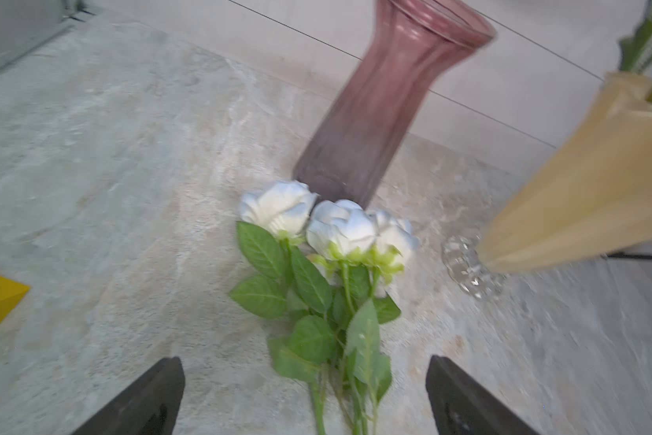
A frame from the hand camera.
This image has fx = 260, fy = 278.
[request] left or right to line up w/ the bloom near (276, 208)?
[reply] left
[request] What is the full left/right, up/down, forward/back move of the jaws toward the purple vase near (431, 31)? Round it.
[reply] right by 9 cm, up by 11 cm, forward by 16 cm
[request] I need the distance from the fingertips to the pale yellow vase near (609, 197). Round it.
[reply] approx. 27 cm
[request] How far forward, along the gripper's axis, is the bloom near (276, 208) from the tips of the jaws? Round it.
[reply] approx. 16 cm
